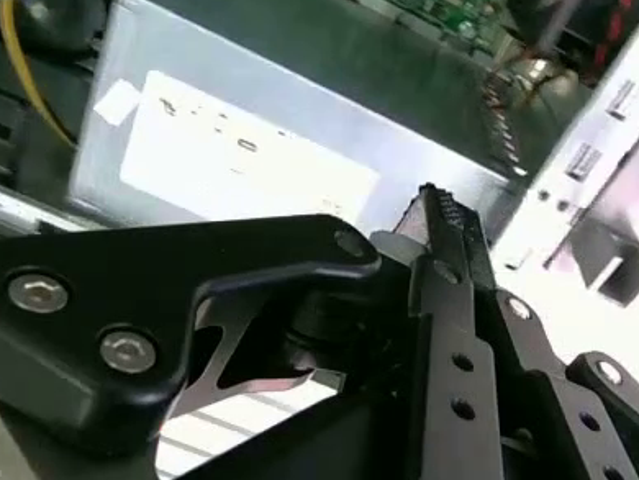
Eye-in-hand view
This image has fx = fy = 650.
Order point column 292, row 200 and point column 282, row 320 by distance to the camera: which is closest? Answer: Point column 282, row 320
Which of point column 274, row 372 and point column 74, row 400 is at the greater distance from the camera? Answer: Point column 274, row 372
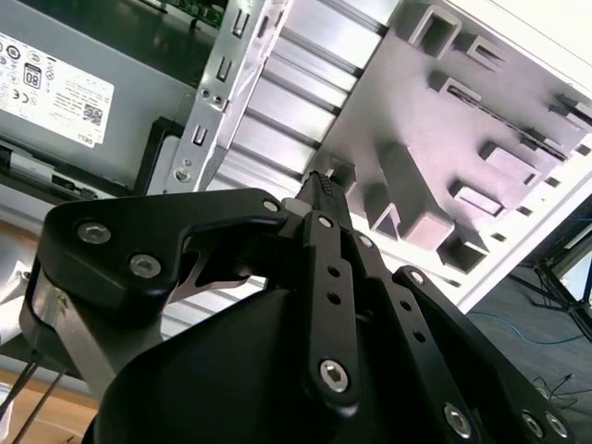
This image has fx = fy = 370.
Order point column 462, row 103 and point column 302, row 343 by distance to the camera: which is closest? Answer: Point column 302, row 343
Which of point column 557, row 394 and point column 232, row 65 is at the greater distance from the camera? Answer: Point column 557, row 394
